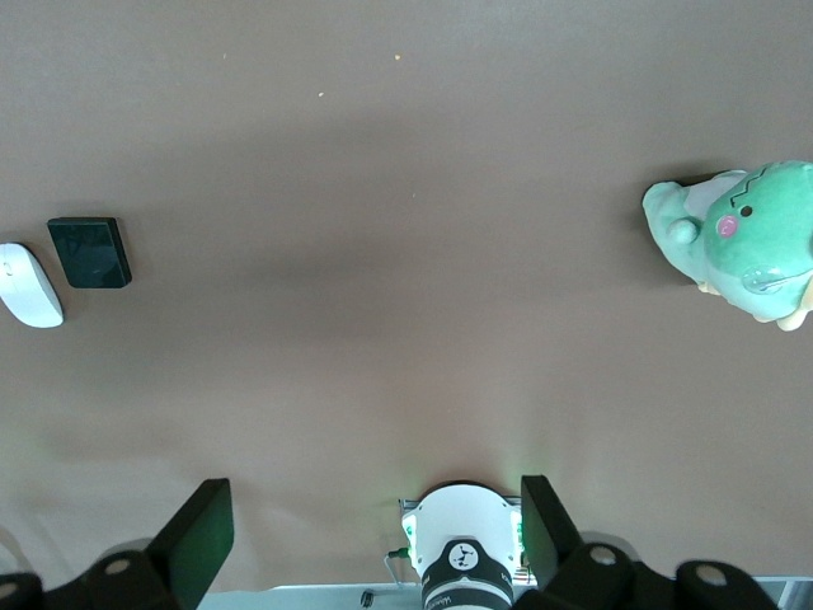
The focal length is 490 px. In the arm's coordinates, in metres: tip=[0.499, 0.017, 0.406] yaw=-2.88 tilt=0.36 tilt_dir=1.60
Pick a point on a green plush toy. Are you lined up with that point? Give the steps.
Green plush toy: pixel (734, 229)
Spot straight below the gripper: (426, 192)
Offset right in the image ≈ 0.244 m
Offset up in the image ≈ 0.010 m, after correcting for the viewing angle (in raw pixels, the point is below the landing spot)
Image right, in the arm's axes = (cos(yaw), sin(yaw)) = (cos(-2.88), sin(-2.88)) = (-0.966, -0.259)
Image up, in the arm's axes = (-sin(yaw), cos(yaw)) = (0.259, -0.966)
Move = offset right × image right + offset up × image up = 0.244 × (-0.966, -0.259) + 0.010 × (0.259, -0.966) = (-0.233, -0.073) m
New position = tip + move = (0.499, 0.017) + (-0.233, -0.073) = (0.266, -0.056) m
Distance to move = √((-0.233)² + (-0.073)²) = 0.244 m
Lined up (within 0.02 m)? 0.244 ≥ 0.02, so no
